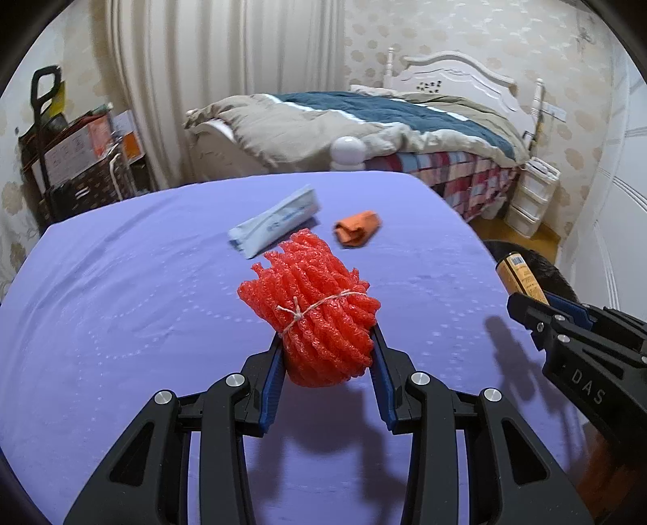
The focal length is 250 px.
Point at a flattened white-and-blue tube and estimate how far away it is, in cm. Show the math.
Location: (277, 220)
Edges: (236, 246), (316, 199)
Apparent size = sqrt((316 - 236)^2 + (246 - 199)^2) = 93 px
Physical size ≈ 9.2 cm
Depth = focal length * physical size / apparent size = 250 * 9.2 / 93 = 24.7 cm
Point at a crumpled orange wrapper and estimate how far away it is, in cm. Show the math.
Location: (358, 228)
Edges: (353, 215), (364, 245)
Apparent size = sqrt((364 - 353)^2 + (245 - 215)^2) = 32 px
Physical size ≈ 3.1 cm
Depth = focal length * physical size / apparent size = 250 * 3.1 / 32 = 24.2 cm
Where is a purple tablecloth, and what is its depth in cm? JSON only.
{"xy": [121, 303], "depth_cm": 16.9}
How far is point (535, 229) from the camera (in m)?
1.37
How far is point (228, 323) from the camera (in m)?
0.17
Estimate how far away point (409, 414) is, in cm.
6.4
